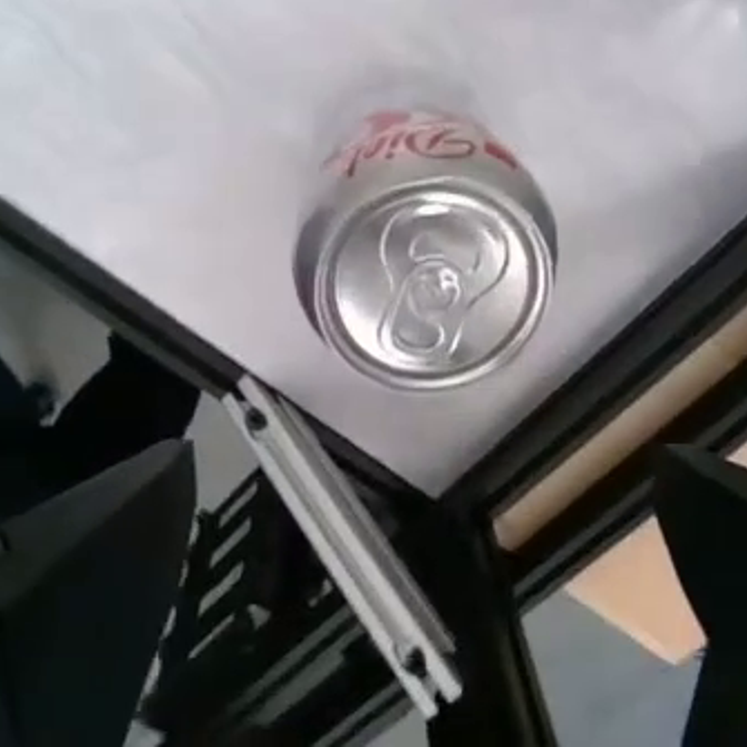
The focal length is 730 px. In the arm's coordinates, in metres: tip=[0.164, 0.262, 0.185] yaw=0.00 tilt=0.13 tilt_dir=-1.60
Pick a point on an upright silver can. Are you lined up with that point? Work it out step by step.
Upright silver can: at (424, 279)
Going straight down, the gripper lands at: (409, 298)
Gap right in the picture ≈ 0.004 m
Gap up in the picture ≈ 0.004 m
Picture right, in the arm's axes = (cos(yaw), sin(yaw)) = (cos(0.00), sin(0.00)) = (1.000, 0.000)
Picture up, in the arm's axes = (-sin(yaw), cos(yaw)) = (0.000, 1.000)
Move = gap right × picture right + gap up × picture up = 0.004 × (1.000, 0.000) + 0.004 × (0.000, 1.000) = (0.004, 0.004) m
Goal = tip + move = (0.164, 0.262) + (0.004, 0.004) = (0.168, 0.266) m
Length of the move = √(0.004² + 0.004²) = 0.006 m
Lined up (within 0.02 m)? 0.006 < 0.02, so yes
